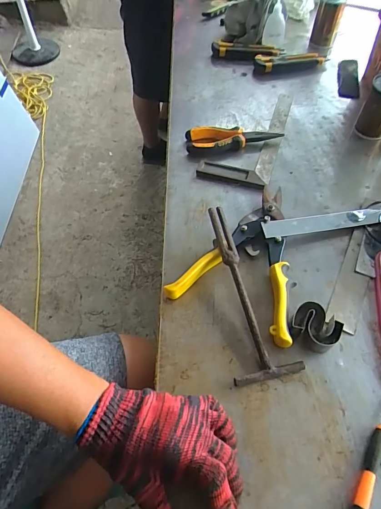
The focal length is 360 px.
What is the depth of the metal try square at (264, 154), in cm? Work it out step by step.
Edge pixels: (197, 177), (292, 98)
Physical size ≈ 21.3 cm
Size in pixels = √((292 - 197)² + (177 - 98)²) = 124 px
Depth = focal length × physical size / size in pixels = 360 × 21.3 / 124 = 61.8 cm
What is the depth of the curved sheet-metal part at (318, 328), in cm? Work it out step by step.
Edge pixels: (294, 313), (337, 343)
Physical size ≈ 5.9 cm
Size in pixels = √((337 - 294)² + (343 - 313)²) = 52 px
Depth = focal length × physical size / size in pixels = 360 × 5.9 / 52 = 40.8 cm
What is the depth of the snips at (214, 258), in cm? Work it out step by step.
Edge pixels: (279, 188), (279, 347)
Physical size ≈ 20.9 cm
Size in pixels = 347 - 188 = 159 px
Depth = focal length × physical size / size in pixels = 360 × 20.9 / 159 = 47.3 cm
